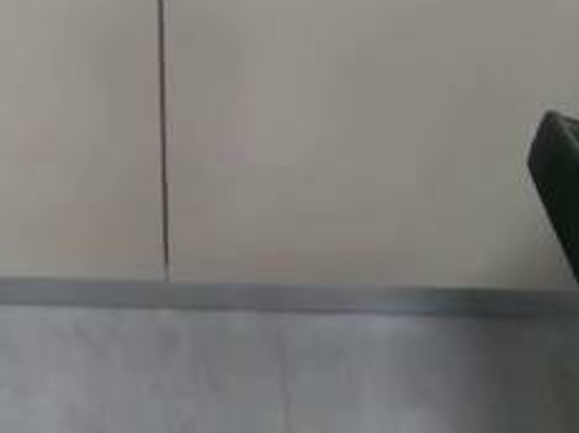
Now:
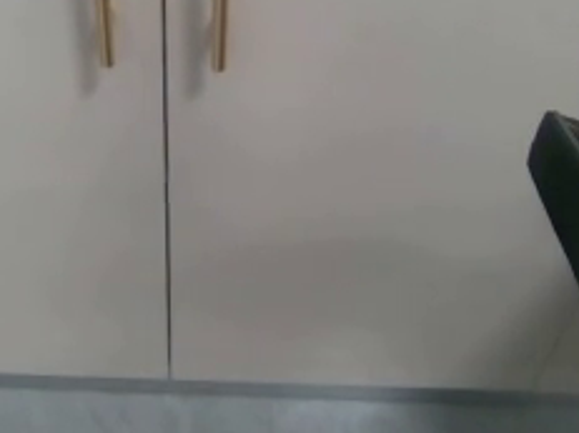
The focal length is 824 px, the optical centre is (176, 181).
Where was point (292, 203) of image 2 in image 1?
[312, 24]
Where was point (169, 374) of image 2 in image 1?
[166, 276]
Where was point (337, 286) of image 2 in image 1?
[363, 142]
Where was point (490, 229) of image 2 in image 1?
[548, 57]
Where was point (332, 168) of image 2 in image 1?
out of view
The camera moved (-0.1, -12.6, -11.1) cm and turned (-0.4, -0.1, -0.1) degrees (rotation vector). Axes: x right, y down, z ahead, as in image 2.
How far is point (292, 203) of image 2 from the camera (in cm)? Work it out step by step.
In image 1: (312, 24)
Lens distortion: small
Without the rotation = (312, 24) rotated by (0.4, 0.1, 0.1) degrees = (314, 18)
Shift in y = 18 - 203 = -185 px
Pixels from centre = 18 - 181 = -163 px
Depth = (focal length * move down - pixels from centre * move ahead) / shift = (824 * (-12.6) - (-163) * (-11.1)) / (-185) = (-10382.4 - 1809.3) / (-185) = -12191.7 / (-185) = 65.9 cm
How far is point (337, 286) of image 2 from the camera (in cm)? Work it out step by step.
In image 1: (363, 142)
Lens distortion: small
Without the rotation = (363, 142) rotated by (0.4, 0.1, 0.1) degrees = (365, 137)
Shift in y = 137 - 286 = -149 px
Pixels from centre = 137 - 181 = -44 px
Depth = (focal length * move down - pixels from centre * move ahead) / shift = (824 * (-12.6) - (-44) * (-11.1)) / (-149) = (-10382.4 - 488.4) / (-149) = -10870.8 / (-149) = 73.0 cm
